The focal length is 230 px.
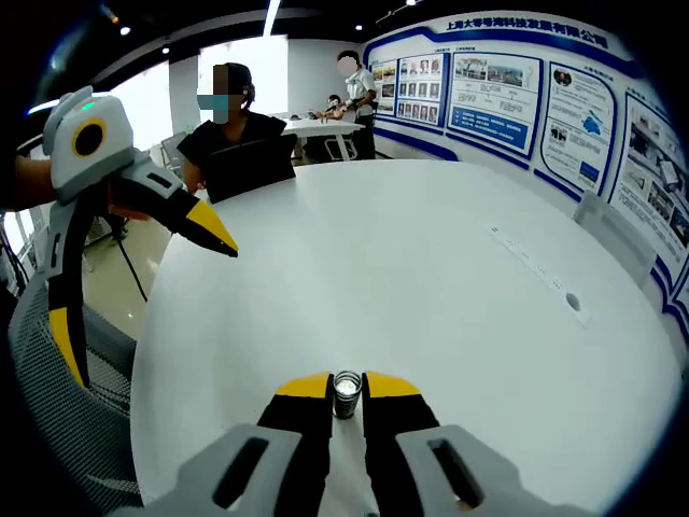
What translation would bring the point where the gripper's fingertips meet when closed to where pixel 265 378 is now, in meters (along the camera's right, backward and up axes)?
(-0.075, -0.043, -0.034)

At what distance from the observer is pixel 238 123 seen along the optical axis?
61.2 centimetres

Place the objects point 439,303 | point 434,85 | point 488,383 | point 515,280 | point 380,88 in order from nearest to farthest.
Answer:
point 488,383 → point 439,303 → point 515,280 → point 434,85 → point 380,88

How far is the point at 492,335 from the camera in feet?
0.66

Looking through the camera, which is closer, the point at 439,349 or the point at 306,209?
the point at 439,349

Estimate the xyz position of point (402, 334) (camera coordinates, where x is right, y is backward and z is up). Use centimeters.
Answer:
(5.2, -20.8, -6.6)

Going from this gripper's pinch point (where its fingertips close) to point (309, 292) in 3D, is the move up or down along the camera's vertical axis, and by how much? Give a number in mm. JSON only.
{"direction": "up", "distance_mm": 33}

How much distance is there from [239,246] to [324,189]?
24.8cm

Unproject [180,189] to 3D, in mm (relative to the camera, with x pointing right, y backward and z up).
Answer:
(-125, -127, 57)

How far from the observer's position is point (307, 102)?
348.5 centimetres

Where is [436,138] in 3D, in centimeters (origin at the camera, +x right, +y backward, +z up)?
(115.5, -248.5, 168.0)

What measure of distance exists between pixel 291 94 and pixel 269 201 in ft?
14.14

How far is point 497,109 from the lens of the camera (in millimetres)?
1480

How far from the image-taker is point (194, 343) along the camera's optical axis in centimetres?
18.5

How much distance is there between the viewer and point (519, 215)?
45.6cm

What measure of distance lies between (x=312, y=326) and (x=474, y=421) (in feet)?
0.58

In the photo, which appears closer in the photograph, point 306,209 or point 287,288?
point 287,288

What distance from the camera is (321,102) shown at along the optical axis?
140.45 inches

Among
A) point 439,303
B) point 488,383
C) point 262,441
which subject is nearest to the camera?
point 262,441

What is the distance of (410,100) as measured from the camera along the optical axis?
2.62 m

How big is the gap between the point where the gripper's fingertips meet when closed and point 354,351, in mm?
71

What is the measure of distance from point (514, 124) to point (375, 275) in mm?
2333

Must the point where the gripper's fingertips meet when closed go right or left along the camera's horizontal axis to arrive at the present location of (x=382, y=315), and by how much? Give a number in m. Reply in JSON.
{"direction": "right", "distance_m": 0.031}

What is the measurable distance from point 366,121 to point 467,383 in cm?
256.7

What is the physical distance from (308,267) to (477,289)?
8.58 inches

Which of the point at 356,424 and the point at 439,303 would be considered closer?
the point at 356,424

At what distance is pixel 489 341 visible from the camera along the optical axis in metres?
0.20
